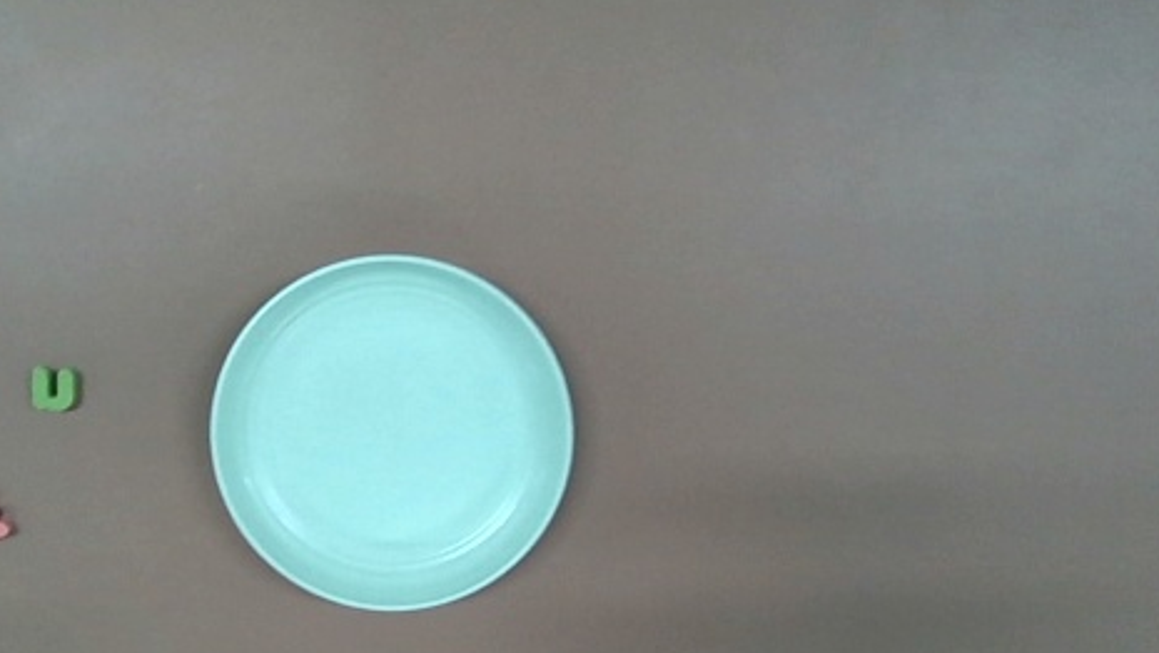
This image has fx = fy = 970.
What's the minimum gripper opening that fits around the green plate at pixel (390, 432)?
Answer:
Roughly 19.9 centimeters.
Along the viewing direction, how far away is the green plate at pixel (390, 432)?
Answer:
The camera is 55.2 centimeters from the green plate at pixel (390, 432).
